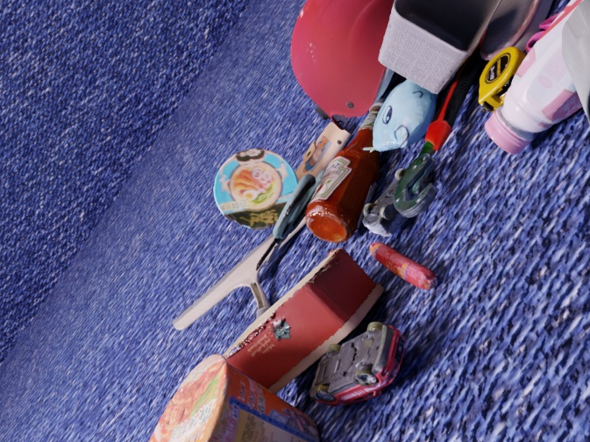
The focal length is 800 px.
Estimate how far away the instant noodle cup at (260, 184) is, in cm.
111.8
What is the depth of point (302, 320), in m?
0.747
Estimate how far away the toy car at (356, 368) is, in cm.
68.6
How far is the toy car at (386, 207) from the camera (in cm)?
82.3
